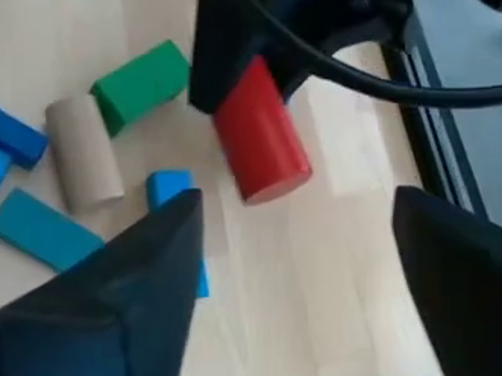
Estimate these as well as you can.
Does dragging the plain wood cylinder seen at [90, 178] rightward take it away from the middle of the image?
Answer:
no
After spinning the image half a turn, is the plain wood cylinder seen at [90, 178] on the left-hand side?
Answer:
no
